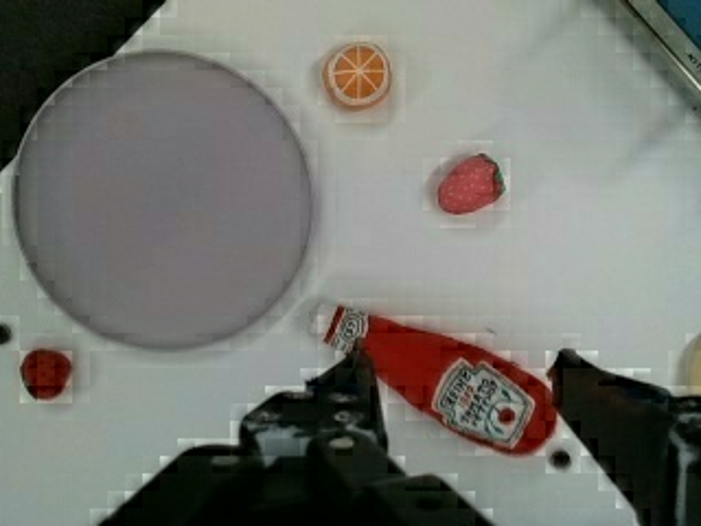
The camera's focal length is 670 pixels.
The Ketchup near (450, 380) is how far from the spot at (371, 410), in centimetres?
Approximately 43.1 cm.
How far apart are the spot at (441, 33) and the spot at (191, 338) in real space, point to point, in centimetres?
It comes to 33.4 cm.
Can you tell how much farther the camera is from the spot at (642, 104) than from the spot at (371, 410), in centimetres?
Around 45.5 cm deeper.
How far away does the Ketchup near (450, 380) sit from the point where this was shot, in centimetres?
Around 54.7 cm.
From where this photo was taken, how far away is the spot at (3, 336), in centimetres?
It's roughly 55.9 cm from the lens.
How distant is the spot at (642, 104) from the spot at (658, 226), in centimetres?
That's roughly 10.6 cm.
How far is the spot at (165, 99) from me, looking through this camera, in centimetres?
About 55.6 cm.
